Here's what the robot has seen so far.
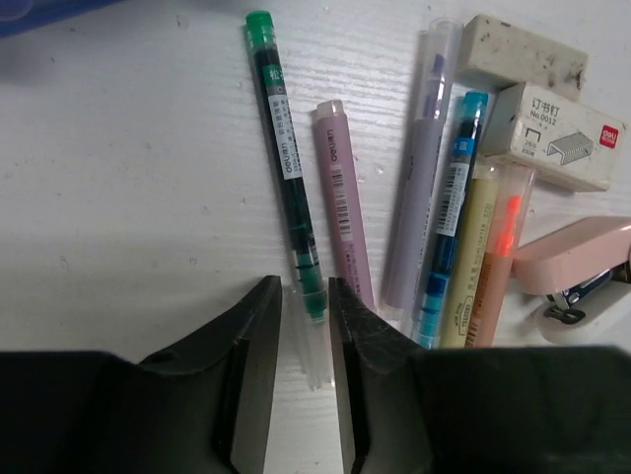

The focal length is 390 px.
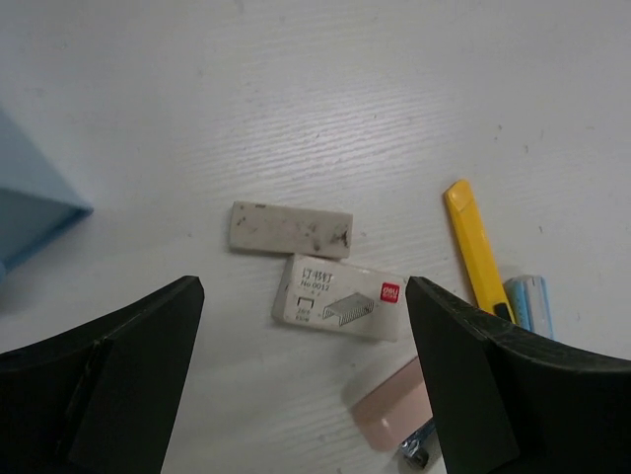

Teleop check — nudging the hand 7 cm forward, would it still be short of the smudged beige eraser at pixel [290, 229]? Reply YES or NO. NO
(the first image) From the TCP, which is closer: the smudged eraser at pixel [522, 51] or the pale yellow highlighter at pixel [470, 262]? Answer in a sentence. The answer is the pale yellow highlighter.
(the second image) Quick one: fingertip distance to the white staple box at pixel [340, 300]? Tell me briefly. Around 2.7 cm to the white staple box at pixel [340, 300].
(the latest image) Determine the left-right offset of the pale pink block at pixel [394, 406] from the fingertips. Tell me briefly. 3.9 cm right, more or less.
